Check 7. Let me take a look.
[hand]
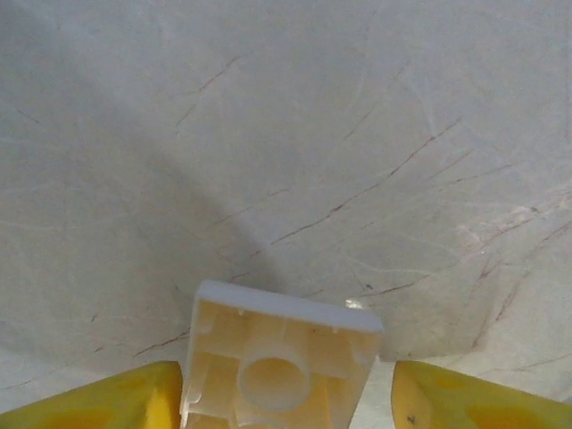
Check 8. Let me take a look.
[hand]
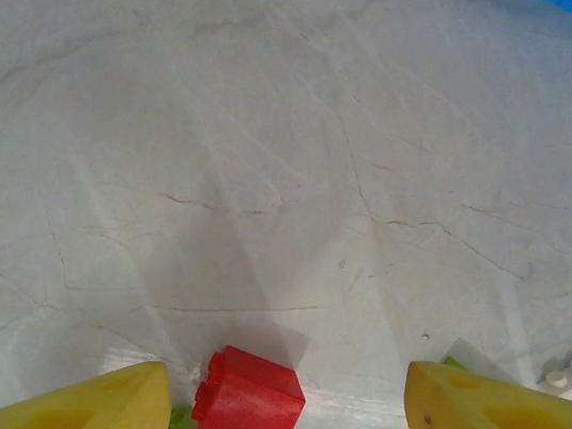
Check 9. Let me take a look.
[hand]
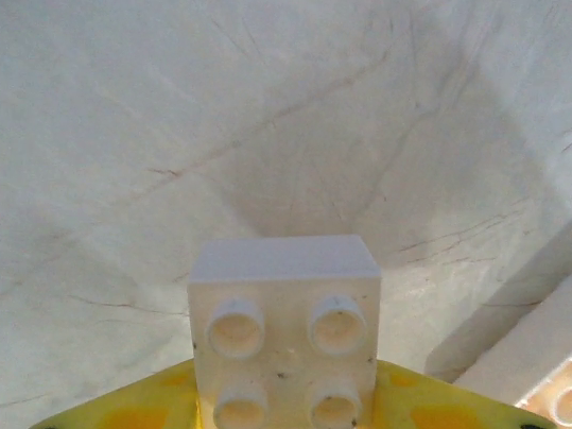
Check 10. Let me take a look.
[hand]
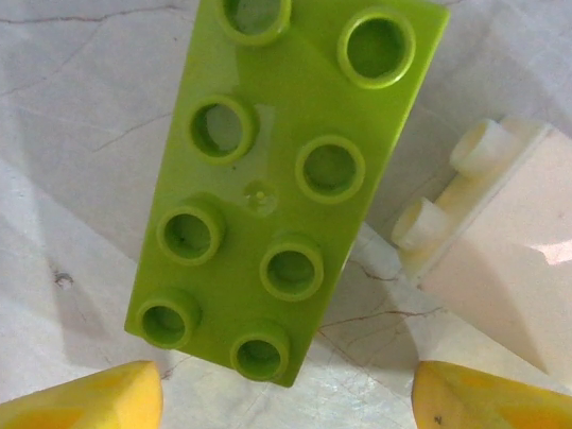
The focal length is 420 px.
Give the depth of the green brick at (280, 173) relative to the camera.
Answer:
around 6.6 centimeters
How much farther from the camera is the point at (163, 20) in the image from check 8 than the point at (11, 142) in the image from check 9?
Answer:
9.1 centimeters
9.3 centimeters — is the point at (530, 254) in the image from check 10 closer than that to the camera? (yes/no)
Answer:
yes
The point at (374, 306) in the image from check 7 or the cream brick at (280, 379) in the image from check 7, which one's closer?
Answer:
the cream brick at (280, 379) in the image from check 7
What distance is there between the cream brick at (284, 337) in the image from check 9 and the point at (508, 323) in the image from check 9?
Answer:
around 8.7 centimeters
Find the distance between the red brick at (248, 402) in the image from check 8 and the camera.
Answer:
around 17.7 centimeters
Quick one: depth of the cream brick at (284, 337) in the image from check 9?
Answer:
around 7.3 centimeters
